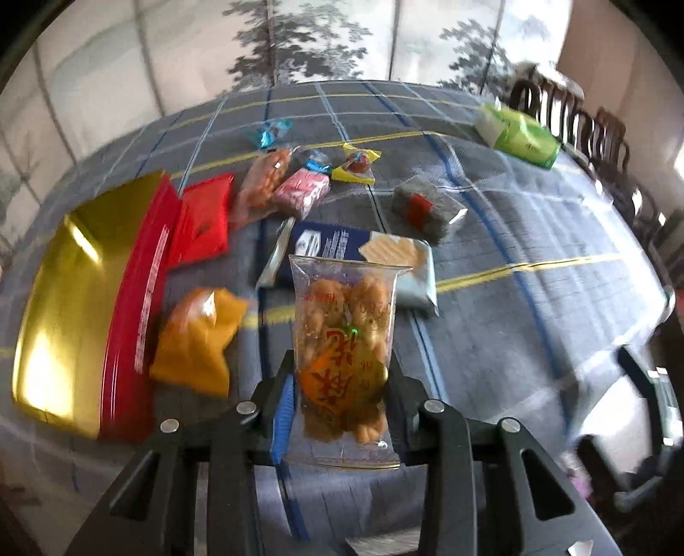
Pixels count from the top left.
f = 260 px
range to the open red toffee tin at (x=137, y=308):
14.1 cm.
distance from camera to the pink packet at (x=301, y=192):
20.8 cm.
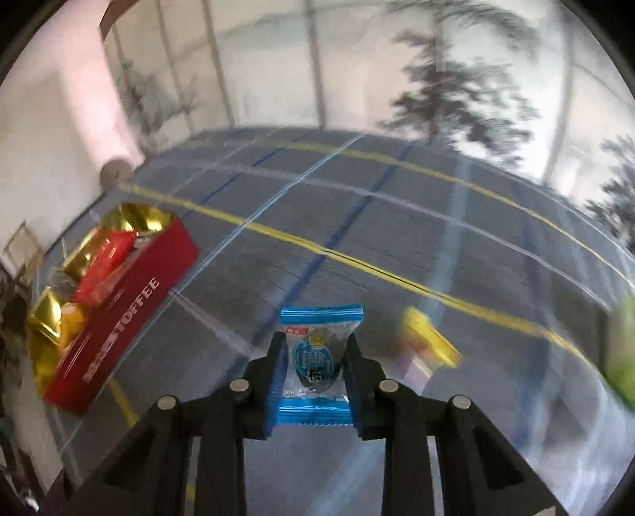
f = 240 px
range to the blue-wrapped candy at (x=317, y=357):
10.7 cm.
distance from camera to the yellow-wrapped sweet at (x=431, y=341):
13.6 cm.
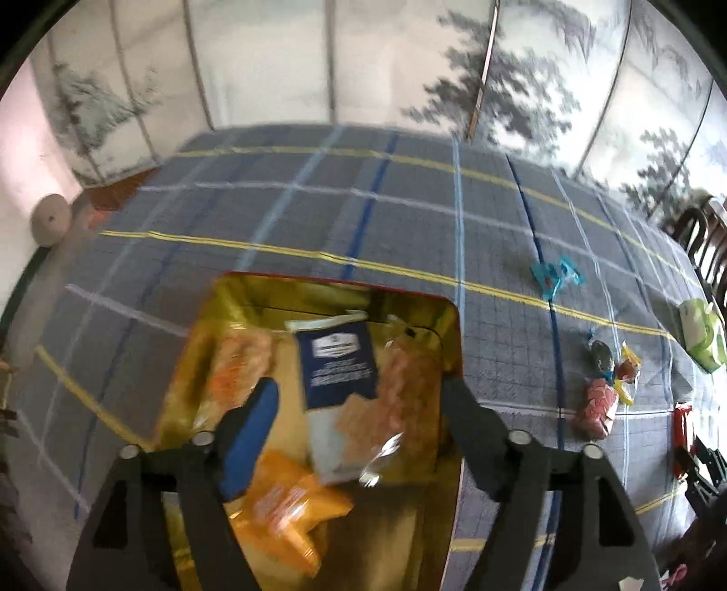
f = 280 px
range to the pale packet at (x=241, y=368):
18.1 cm.
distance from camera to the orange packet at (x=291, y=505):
12.7 cm.
